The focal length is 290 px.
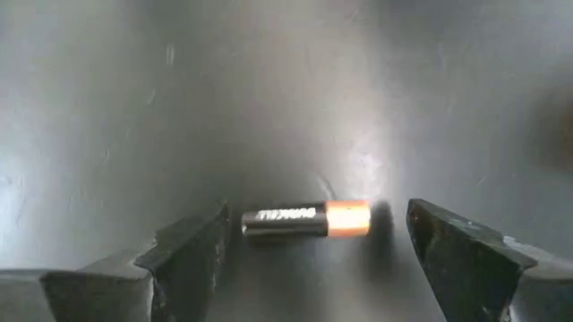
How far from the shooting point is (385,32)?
14.7 cm

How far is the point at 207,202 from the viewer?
12.9cm

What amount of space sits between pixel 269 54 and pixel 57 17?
0.353 feet

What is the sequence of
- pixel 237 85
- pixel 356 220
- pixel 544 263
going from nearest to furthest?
pixel 544 263 → pixel 356 220 → pixel 237 85

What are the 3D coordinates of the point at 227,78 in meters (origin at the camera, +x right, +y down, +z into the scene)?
(-0.030, -0.041, 0.140)

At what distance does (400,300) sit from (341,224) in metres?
0.044

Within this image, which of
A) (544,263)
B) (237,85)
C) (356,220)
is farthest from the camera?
(237,85)

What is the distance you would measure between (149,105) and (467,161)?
153 mm

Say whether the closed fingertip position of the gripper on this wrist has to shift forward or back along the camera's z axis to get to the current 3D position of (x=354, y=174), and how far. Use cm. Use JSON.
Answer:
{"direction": "forward", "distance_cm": 2.5}

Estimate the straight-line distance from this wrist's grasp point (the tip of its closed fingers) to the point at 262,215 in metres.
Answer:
0.025

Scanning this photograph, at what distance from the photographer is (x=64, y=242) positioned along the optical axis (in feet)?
0.410

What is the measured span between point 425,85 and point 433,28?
0.032 meters

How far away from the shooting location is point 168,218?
128 millimetres

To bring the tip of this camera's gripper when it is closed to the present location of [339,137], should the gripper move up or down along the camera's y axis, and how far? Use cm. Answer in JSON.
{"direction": "up", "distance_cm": 3.0}

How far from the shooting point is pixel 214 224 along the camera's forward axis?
90 millimetres

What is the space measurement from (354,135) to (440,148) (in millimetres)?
41

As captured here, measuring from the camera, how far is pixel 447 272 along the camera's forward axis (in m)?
0.084

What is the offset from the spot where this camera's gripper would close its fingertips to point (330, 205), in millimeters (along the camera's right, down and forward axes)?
(7, 0, 15)

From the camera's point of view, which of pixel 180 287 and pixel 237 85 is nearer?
pixel 180 287

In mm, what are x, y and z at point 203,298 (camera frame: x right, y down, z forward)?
(-25, 41, 86)

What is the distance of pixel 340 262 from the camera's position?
0.126m

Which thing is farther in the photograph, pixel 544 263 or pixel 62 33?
pixel 62 33

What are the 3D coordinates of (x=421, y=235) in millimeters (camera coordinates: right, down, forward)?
(45, 25, 98)

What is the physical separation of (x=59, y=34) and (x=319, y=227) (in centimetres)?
15.7

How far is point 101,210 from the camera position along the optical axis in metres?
0.128

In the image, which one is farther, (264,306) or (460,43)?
(460,43)

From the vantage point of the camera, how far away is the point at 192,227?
3.10 inches
